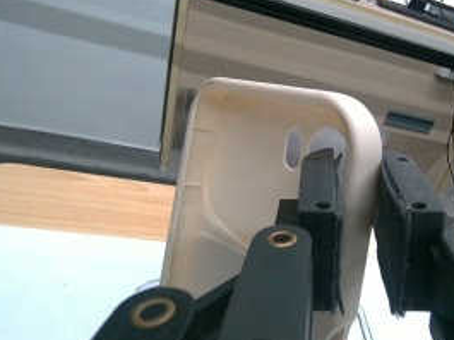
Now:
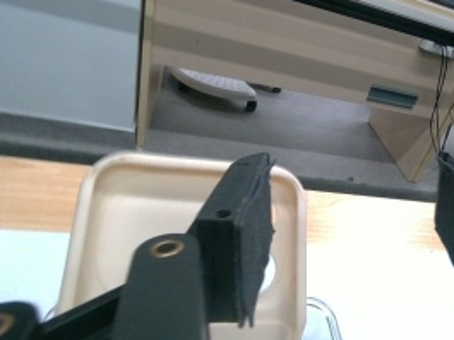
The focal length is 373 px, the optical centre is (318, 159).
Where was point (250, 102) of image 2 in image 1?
hidden
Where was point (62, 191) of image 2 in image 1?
[113, 202]
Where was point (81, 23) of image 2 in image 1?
[116, 49]
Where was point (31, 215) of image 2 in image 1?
[88, 222]
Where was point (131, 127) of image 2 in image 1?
[156, 147]
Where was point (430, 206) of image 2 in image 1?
hidden
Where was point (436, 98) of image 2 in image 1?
[452, 123]
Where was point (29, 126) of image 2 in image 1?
[63, 144]
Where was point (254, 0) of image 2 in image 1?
[277, 29]
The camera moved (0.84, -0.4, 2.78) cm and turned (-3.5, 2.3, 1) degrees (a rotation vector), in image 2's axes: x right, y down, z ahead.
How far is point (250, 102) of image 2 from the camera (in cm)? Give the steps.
Match in image 1: hidden, so can't triangulate
Depth by eye ≈ 182.5 cm
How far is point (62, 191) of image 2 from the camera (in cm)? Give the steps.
Match in image 1: (113, 202)
Lens distortion: small
With the camera's turn undone = (113, 202) rotated by (3.5, -2.3, -1) degrees = (95, 184)
Shift in x = 95 - 62 = 33 px
Pixels from centre = 95 - 318 = -223 px
Depth = (focal length · move right - pixels from centre · move ahead) / shift = (373 · 0.84 - (-223) · 2.78) / 33 = (313.32 - (-619.94)) / 33 = 933.26 / 33 = 28.3 cm
